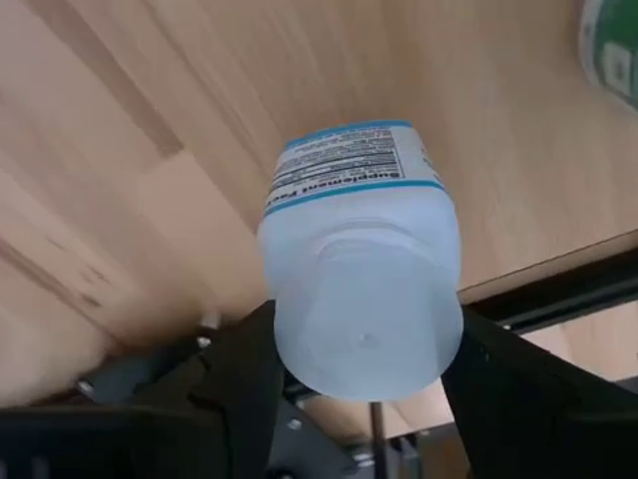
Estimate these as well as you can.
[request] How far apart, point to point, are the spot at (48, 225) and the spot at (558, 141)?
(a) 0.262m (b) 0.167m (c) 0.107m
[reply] a
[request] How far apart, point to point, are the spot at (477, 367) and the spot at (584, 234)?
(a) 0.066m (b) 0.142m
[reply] b
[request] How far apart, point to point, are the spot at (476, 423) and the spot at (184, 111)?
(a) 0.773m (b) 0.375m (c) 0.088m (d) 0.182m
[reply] d
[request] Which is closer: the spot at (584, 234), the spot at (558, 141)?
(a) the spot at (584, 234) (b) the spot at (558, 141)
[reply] b
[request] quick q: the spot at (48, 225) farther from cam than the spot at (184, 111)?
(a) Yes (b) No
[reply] a
